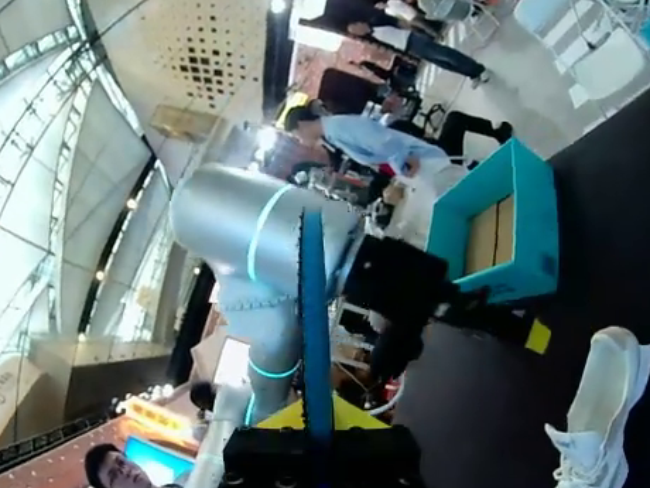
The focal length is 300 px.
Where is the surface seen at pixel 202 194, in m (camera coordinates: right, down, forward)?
(-0.112, -0.049, 0.258)

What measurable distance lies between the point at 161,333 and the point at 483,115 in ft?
24.599

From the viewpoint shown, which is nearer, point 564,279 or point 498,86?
point 564,279

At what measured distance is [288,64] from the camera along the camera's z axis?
601.3 centimetres

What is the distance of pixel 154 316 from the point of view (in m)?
6.074

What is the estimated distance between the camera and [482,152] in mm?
2341

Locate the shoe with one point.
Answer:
(601, 422)

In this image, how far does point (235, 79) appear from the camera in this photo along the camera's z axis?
583.2cm

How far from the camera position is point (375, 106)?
591.1 centimetres

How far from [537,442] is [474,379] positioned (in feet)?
0.843

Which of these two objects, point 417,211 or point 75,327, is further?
point 75,327

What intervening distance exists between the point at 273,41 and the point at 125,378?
8071mm

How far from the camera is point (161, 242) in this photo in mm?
6129

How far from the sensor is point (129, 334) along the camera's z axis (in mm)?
5366

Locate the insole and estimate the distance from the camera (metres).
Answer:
[312, 309], 0.093 metres

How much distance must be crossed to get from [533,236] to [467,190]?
31.5 cm

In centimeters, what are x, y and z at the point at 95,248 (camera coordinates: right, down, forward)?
(-433.8, -10.4, 442.9)

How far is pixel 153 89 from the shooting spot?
5300 mm

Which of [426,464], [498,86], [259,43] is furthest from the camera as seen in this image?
[259,43]
